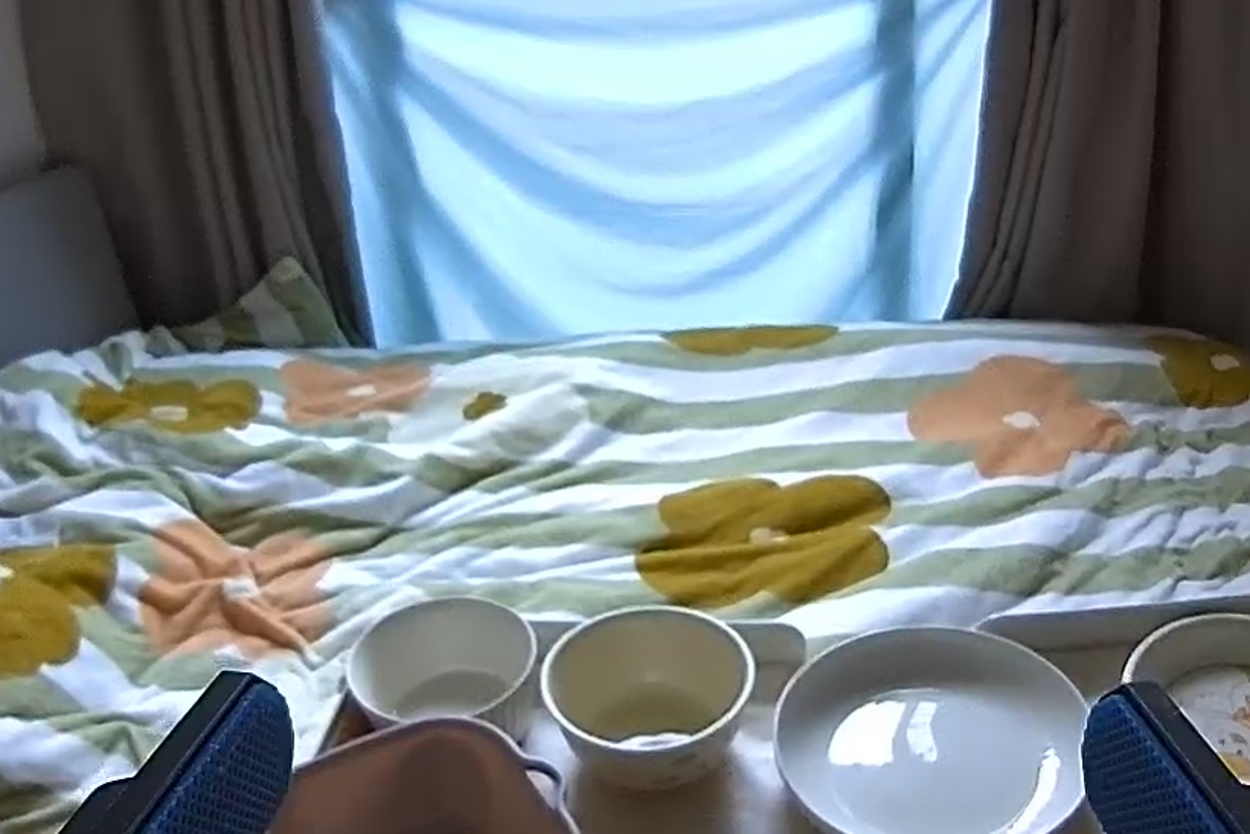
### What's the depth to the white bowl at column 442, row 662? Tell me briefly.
21.0 inches from the camera.

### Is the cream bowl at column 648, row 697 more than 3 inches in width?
yes

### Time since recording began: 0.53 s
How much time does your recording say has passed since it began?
0.53 s have passed since the recording began.

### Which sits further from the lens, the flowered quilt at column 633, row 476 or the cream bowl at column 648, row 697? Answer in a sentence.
That's the flowered quilt.

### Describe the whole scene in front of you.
A bed with a green and white striped, flowered cover lies in front of a window hung with a light blue sheer cloth and darker curtains at the sides. In the foreground, pale bowls, a shallow white dish and a pinkish-brown container sit close together. The two dark blue gripper fingers show at the lower left and right.

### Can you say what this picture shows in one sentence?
It shows pale dishes and a pinkish-brown container in front of a bed with a striped floral cover, beside a curtained window.

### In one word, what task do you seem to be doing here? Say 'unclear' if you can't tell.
Unclear

